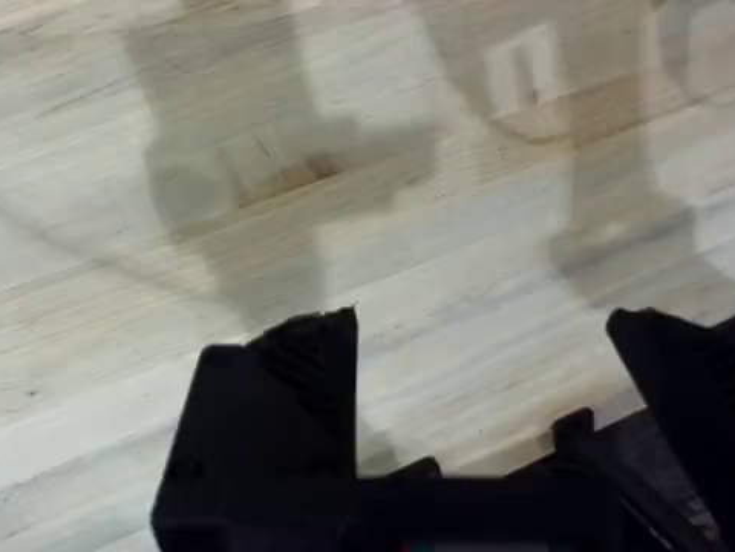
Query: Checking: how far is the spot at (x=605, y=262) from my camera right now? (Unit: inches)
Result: 20.1
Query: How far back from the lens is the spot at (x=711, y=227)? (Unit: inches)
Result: 21.1
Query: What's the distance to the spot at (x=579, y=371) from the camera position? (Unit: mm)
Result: 554
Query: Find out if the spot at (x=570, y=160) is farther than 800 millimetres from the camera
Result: No.
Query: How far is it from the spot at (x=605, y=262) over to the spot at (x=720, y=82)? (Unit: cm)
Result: 17.5
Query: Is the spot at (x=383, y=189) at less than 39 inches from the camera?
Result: Yes.
